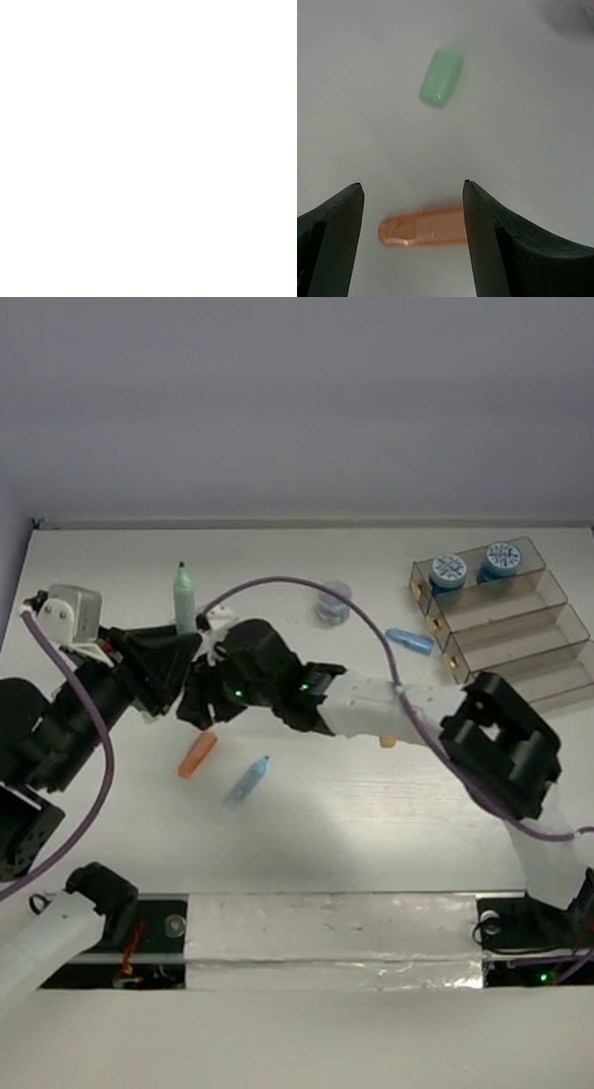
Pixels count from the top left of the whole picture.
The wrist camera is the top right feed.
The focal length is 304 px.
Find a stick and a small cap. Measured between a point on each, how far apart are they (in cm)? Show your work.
Stick: pixel (422, 228), depth ≈ 22.4 cm
Small cap: pixel (442, 77), depth ≈ 23.8 cm
Gap in the image plane ≈ 11.7 cm
Depth gap = 23.8 - 22.4 = 1.4 cm
Total distance = √(gap in the image plane² + depth gap²) = √(11.7² + 1.4²) = 11.8 cm
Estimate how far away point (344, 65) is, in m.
0.291
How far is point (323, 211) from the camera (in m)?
0.104
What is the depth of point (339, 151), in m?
0.280
